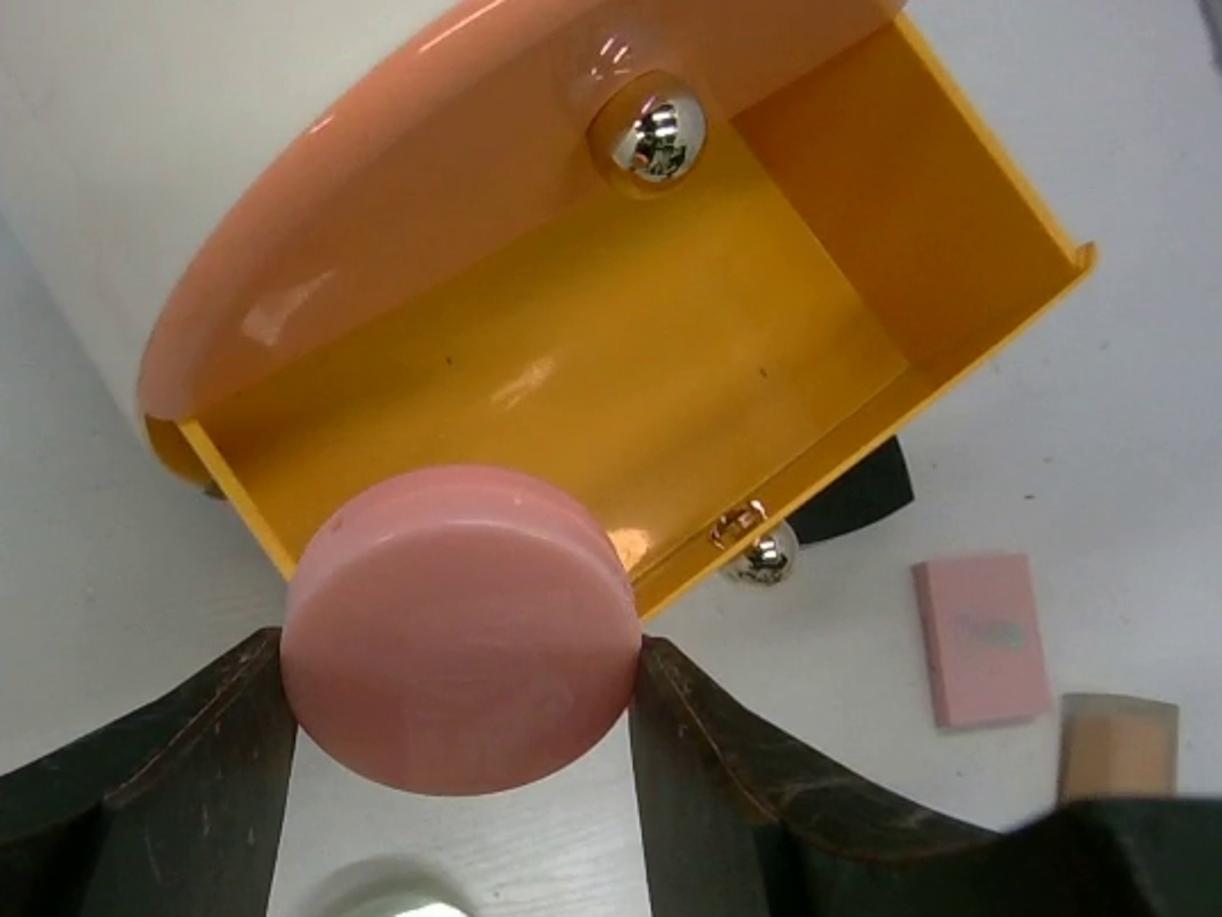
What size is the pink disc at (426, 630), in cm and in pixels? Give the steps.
Real size: about 5.2 cm
Edge pixels: (285, 630), (640, 630)
Apparent size = 640 - 285 = 355 px
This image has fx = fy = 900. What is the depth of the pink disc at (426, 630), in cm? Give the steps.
Depth = focal length * real size / apparent size = 900 * 5.2 / 355 = 13.2 cm
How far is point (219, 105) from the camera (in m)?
0.139
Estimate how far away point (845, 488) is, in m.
0.381
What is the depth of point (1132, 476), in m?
0.431
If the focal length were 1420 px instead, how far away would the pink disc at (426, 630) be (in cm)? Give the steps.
Depth = focal length * real size / apparent size = 1420 * 5.2 / 355 = 20.8 cm
